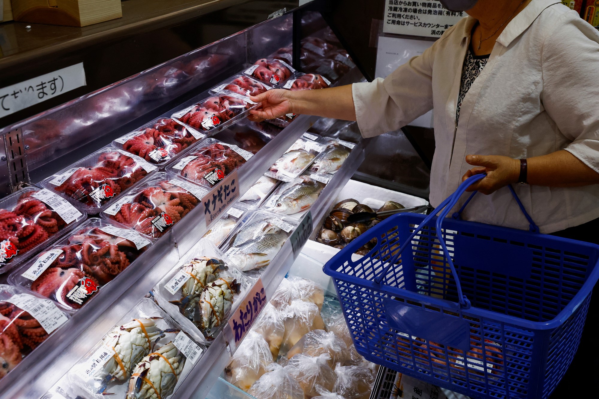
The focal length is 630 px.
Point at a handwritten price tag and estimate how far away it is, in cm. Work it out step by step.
Location: (245, 315)
Edges: (229, 351), (261, 280)
Apparent size = sqrt((261 - 229)^2 + (351 - 280)^2) = 78 px
Physical size ≈ 13.4 cm
Distance from the camera = focal length * physical size / apparent size = 630 * 13.4 / 78 = 108.2 cm
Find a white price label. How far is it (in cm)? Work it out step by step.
Location: (40, 310)
Edges: (12, 295), (63, 323)
Apparent size = sqrt((63 - 12)^2 + (323 - 295)^2) = 58 px
Physical size ≈ 7.7 cm
Distance from the camera = focal length * physical size / apparent size = 630 * 7.7 / 58 = 83.6 cm
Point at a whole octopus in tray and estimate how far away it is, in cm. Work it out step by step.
Location: (155, 208)
Edges: (113, 220), (194, 196)
Apparent size = sqrt((194 - 113)^2 + (220 - 196)^2) = 84 px
Physical size ≈ 14.1 cm
Distance from the camera = focal length * physical size / apparent size = 630 * 14.1 / 84 = 105.8 cm
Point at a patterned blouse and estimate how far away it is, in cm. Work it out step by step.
Location: (469, 75)
Edges: (456, 123), (477, 56)
Apparent size = sqrt((477 - 456)^2 + (123 - 56)^2) = 70 px
Physical size ≈ 12.4 cm
Distance from the camera = focal length * physical size / apparent size = 630 * 12.4 / 70 = 111.6 cm
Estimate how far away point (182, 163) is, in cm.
118.4
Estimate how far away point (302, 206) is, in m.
1.38
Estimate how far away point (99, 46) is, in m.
0.82
